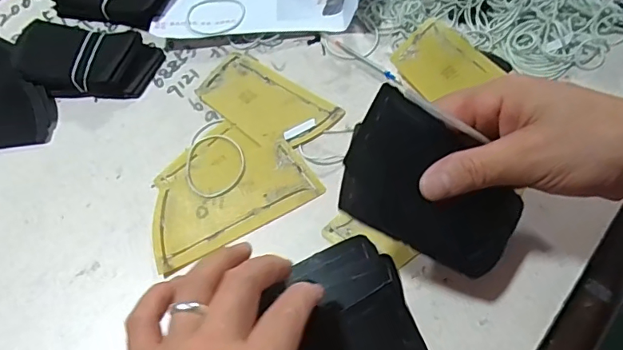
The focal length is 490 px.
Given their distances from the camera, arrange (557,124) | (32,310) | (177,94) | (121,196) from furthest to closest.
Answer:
(177,94) → (121,196) → (32,310) → (557,124)

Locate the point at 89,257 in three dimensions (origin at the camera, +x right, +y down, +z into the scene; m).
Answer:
(-0.157, 0.058, 0.344)

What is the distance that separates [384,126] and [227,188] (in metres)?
0.141

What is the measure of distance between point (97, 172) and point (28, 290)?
0.319ft

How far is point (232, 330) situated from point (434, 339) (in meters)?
0.134

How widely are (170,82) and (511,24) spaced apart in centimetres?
29.0

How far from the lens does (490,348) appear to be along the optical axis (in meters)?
0.288

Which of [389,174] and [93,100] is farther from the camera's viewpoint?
[93,100]

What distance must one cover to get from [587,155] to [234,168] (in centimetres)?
23.2

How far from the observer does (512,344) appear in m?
0.288

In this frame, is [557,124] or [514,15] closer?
[557,124]

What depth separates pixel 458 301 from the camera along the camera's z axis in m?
0.305

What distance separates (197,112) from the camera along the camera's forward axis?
0.401m

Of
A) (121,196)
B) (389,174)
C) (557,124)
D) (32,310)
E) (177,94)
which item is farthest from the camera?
(177,94)

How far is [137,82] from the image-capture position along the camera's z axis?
0.418 m

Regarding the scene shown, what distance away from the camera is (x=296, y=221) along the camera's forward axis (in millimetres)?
345

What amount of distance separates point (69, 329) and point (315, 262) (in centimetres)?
16.7

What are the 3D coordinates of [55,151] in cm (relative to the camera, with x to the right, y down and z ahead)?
(-20.7, -1.9, 39.6)

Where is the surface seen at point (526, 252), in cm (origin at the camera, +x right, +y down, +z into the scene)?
(13.8, 4.9, 31.3)

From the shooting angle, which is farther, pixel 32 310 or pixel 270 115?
pixel 270 115

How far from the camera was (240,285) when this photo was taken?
0.242m

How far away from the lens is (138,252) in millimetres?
343

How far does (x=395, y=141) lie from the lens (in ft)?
0.898
